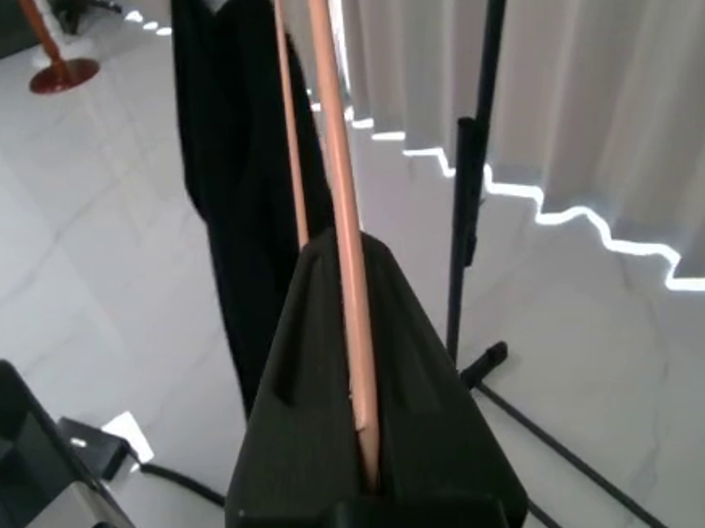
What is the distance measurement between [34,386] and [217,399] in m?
0.539

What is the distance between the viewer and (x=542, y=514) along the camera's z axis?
3.527 ft

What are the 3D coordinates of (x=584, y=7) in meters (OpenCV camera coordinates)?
(0.499, -0.557, 1.172)

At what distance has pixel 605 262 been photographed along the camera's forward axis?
1.474 metres

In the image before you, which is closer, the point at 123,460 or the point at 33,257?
the point at 123,460

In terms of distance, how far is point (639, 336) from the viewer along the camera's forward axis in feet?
4.345

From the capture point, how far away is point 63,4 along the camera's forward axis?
3.185 meters

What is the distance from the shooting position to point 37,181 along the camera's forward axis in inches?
78.78

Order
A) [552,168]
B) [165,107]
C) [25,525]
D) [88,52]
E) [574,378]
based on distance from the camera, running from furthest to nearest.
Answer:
1. [88,52]
2. [165,107]
3. [552,168]
4. [574,378]
5. [25,525]

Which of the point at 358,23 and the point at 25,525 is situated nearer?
the point at 25,525

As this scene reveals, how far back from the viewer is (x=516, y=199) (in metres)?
1.659

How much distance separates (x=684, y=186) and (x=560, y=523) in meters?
0.807

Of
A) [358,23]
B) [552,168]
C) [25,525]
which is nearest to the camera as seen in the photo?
[25,525]

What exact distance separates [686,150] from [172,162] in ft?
5.281

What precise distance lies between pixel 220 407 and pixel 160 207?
840mm

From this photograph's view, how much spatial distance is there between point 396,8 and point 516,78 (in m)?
0.424

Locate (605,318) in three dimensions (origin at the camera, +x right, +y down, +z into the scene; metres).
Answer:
(0.626, 0.137, 1.366)

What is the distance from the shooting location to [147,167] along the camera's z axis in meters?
1.946

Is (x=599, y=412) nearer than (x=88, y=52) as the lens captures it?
Yes

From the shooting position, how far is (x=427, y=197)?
1720mm

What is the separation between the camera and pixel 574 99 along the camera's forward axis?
4.359ft

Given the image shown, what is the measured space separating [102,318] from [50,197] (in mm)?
746

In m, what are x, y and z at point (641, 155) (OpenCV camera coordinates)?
(0.673, -0.255, 1.289)
